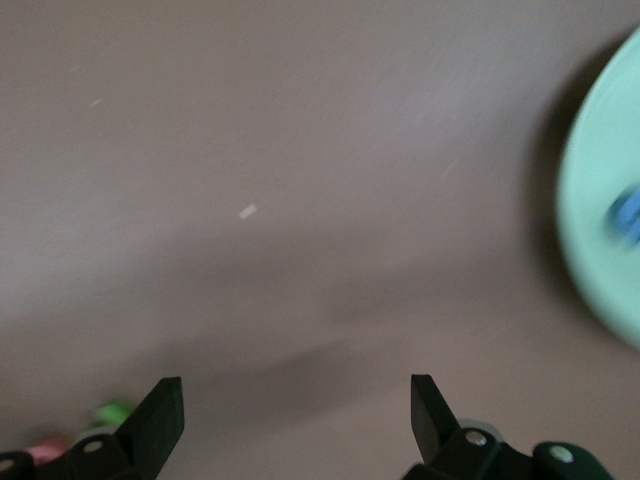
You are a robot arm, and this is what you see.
How far is the mint green plate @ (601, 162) displaced sideways from the gripper fingers? Give it in cm. Use a full sentence. In the left-right direction, the mint green plate is displaced from the claw by 16.6 cm to the right.
how far forward must the claw go to be level with the mint green plate
Give it in cm. Use a full sentence. In the pointing direction, the distance still to close between the jaws and the mint green plate is 5.9 cm.
In the tool frame, what's the up/down move from the current aim to the mint green plate? Give it in cm. Use a full sentence. In end-effector coordinates, the vertical delta from the gripper's pointing axis to the mint green plate is 9.7 cm up.
